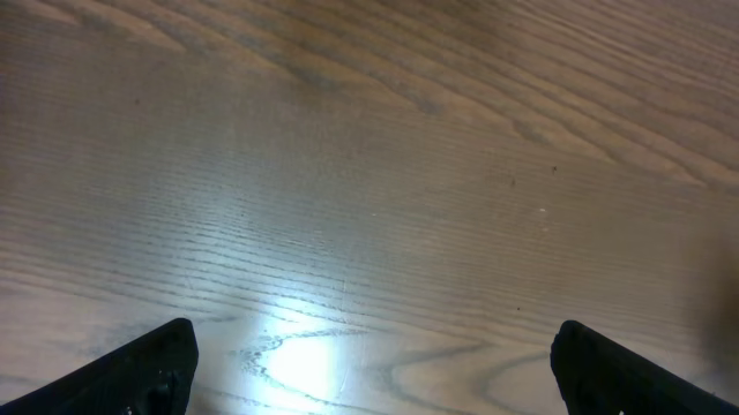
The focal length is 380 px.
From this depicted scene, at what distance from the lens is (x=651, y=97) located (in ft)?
1.032

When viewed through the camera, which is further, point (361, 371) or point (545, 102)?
point (361, 371)

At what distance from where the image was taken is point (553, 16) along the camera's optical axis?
0.926 feet

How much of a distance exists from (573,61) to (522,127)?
0.065 metres

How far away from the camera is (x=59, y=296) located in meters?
0.256

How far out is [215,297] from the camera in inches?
10.98

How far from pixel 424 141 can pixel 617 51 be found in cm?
17.6

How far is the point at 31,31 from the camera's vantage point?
22.1cm

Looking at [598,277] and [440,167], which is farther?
[598,277]

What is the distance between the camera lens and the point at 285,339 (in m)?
0.298

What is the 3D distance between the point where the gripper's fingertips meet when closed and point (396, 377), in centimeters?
26.0

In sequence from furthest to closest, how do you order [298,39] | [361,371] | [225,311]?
[361,371] > [225,311] > [298,39]

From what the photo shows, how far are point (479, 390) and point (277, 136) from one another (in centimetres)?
29.0

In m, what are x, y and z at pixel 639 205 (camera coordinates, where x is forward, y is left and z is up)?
(0.337, -0.242, 0.002)

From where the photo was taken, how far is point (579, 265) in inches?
13.34

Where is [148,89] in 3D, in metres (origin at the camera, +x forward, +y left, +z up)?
(0.240, 0.144, 0.077)

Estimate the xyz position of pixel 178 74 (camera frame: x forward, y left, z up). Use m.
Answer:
(0.241, 0.125, 0.087)

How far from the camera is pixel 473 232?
0.310 meters

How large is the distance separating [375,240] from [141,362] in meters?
0.224

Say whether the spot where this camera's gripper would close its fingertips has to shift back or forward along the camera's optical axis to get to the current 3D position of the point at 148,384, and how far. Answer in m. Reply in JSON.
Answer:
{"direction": "back", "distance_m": 0.017}

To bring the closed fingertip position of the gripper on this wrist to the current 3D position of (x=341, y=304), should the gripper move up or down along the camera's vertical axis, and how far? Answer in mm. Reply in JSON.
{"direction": "down", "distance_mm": 44}

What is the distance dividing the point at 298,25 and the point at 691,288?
0.440 meters

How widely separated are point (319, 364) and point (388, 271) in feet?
0.320

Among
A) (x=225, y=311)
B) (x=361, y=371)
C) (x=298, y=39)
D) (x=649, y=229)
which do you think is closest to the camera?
(x=298, y=39)

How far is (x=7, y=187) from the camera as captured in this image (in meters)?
0.236

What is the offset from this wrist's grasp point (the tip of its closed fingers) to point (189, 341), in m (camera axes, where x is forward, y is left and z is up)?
(0.002, 0.047, -0.001)

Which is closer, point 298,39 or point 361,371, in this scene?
point 298,39
